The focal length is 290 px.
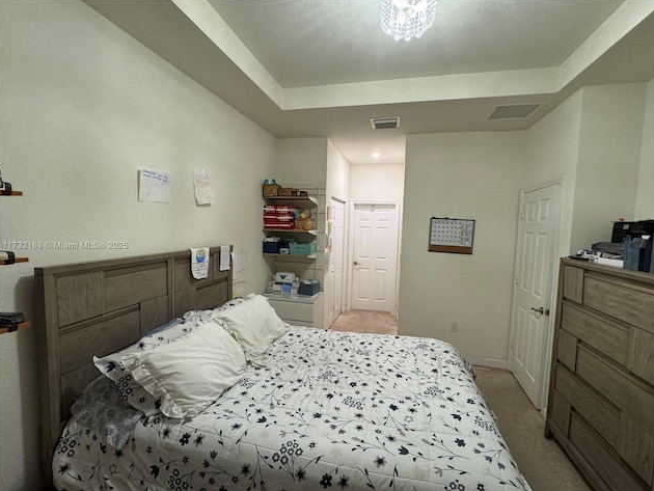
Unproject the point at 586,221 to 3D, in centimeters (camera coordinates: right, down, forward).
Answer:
(194, -18, 218)

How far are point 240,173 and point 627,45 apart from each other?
288 centimetres

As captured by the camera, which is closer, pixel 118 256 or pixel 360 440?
pixel 360 440

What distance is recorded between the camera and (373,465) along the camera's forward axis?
3.61ft

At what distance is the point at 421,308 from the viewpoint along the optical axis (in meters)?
3.47

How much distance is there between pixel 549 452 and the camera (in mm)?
2054

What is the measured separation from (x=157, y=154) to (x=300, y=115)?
147 cm

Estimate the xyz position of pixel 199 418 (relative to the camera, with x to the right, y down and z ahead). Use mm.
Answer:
(-568, 776, 1305)

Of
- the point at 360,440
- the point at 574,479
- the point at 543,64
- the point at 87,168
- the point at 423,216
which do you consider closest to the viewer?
the point at 360,440

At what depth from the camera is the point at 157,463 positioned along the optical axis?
4.07 feet

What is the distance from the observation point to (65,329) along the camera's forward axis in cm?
132

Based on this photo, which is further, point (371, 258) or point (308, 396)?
point (371, 258)

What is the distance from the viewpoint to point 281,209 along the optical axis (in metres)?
3.40

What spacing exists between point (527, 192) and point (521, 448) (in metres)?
2.30

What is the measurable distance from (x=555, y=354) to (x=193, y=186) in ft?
9.73

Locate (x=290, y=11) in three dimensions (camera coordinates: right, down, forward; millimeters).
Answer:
(-219, -1394, 1743)

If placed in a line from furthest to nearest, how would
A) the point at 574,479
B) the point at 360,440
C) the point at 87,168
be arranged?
the point at 574,479, the point at 87,168, the point at 360,440

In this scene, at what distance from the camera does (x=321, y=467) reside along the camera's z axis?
1.12m

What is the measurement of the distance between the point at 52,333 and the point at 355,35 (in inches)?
92.3

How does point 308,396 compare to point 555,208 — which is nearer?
point 308,396

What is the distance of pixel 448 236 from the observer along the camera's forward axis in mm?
3355

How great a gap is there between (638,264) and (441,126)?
212 centimetres

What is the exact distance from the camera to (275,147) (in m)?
3.70
